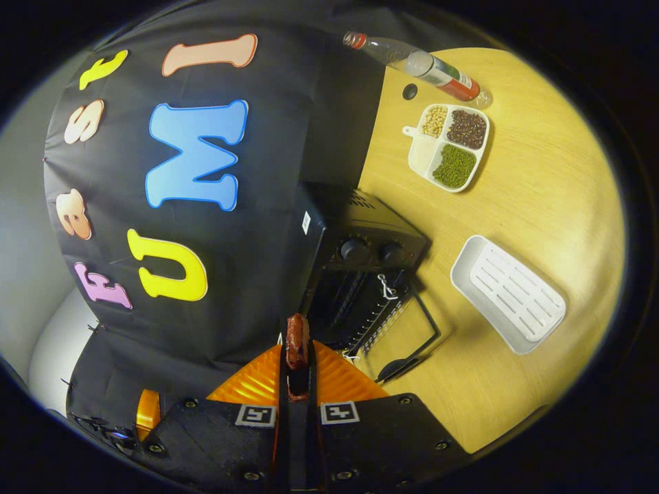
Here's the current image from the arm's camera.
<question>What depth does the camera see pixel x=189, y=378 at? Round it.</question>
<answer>71cm.</answer>
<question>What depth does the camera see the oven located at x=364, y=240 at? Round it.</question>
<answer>30cm.</answer>
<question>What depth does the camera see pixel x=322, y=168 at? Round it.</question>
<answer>54cm.</answer>
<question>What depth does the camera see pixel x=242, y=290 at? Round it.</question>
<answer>72cm.</answer>
